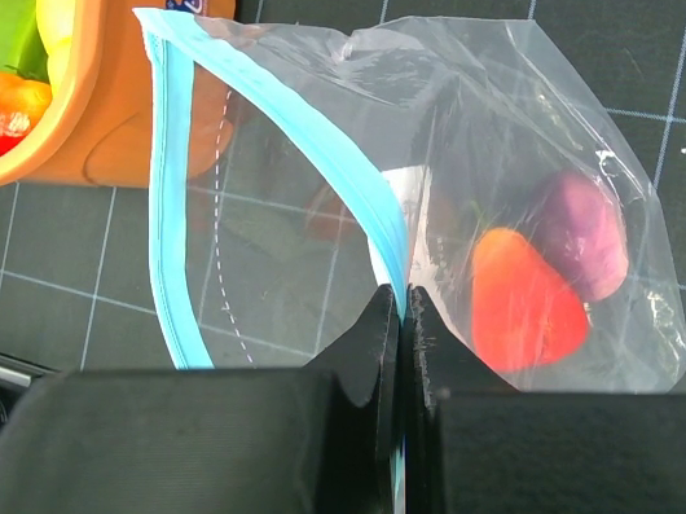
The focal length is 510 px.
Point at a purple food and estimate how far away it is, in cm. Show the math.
Location: (580, 236)
Endpoints: (542, 184), (625, 276)
Span in pixels = √((625 - 542)² + (276 - 184)²) = 124 px
True span ≈ 8.4 cm
Distance from the camera = focal length × true span / span in pixels = 510 × 8.4 / 124 = 34.5 cm
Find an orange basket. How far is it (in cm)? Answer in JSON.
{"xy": [91, 139], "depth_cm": 27.5}
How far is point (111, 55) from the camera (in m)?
0.26
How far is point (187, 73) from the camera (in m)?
0.14
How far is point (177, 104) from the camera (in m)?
0.15
